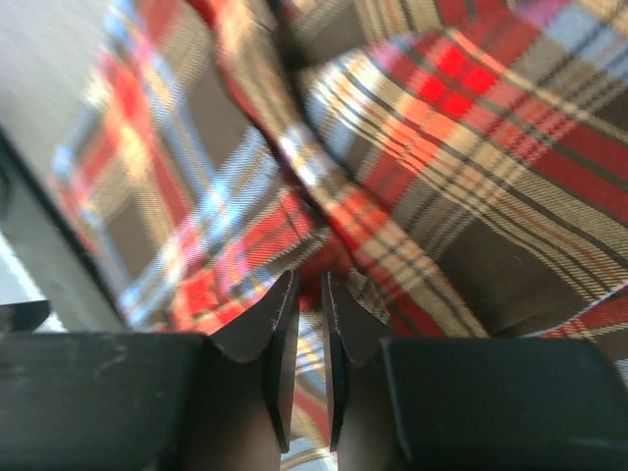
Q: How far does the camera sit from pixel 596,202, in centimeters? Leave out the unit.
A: 10.4
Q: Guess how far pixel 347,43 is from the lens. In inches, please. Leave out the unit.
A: 5.4
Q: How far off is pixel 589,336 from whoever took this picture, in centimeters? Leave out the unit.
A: 11.6
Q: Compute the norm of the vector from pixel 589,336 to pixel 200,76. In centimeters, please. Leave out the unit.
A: 17.2
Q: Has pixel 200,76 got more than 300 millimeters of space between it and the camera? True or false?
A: false
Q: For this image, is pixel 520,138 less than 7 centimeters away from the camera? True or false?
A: false
